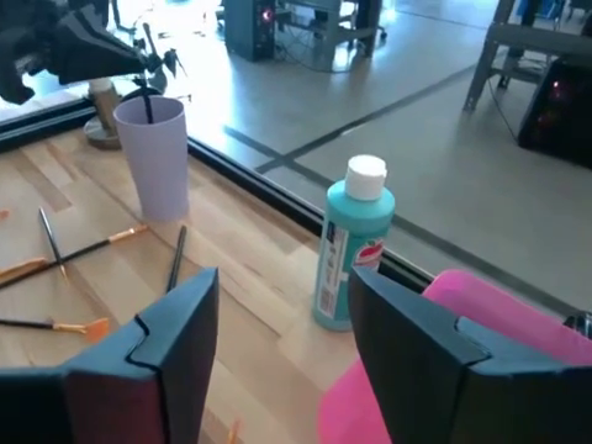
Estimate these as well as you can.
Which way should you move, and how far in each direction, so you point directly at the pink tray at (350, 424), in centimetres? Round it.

Right: 6 cm / down: 20 cm.

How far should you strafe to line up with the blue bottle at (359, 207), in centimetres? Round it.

Right: 6 cm.

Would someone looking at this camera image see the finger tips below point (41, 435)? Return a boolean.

False.

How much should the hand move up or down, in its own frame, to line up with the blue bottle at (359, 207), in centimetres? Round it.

Down: 4 cm.

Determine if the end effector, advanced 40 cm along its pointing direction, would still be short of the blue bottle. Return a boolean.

False

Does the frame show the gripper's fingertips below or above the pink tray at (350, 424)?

Above.

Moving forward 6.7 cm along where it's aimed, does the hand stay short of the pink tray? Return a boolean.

True

